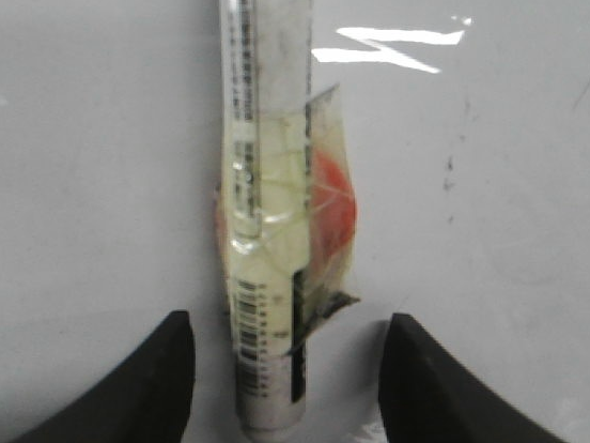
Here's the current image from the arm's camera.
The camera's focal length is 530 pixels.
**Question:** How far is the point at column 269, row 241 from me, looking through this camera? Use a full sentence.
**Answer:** In this image, the depth of the point at column 269, row 241 is roughly 9.3 cm.

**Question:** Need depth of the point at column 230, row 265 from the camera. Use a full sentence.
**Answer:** Looking through the camera, the point at column 230, row 265 is about 9.8 cm away.

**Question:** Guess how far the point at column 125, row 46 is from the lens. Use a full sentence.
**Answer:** Looking through the camera, the point at column 125, row 46 is about 10.7 cm away.

